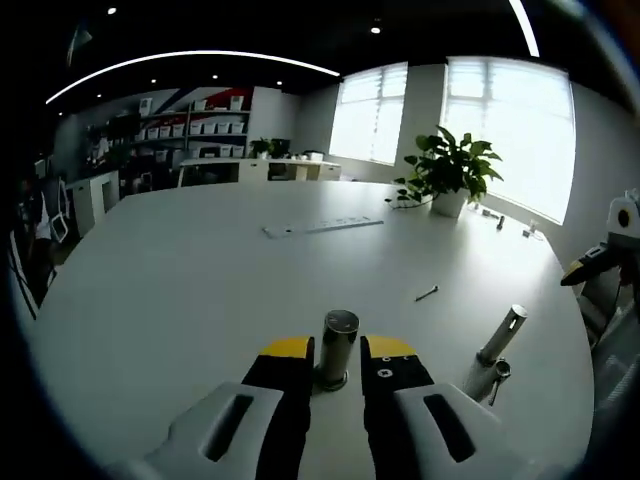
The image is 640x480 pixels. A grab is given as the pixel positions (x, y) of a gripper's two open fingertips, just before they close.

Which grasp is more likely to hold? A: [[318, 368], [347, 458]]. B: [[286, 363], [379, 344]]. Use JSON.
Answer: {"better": "B", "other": "finger_hits_object"}

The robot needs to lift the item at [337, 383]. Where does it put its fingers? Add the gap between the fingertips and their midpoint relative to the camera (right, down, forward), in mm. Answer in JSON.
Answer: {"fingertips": [[305, 326], [370, 379]], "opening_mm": 58, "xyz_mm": [1, 69, 122]}

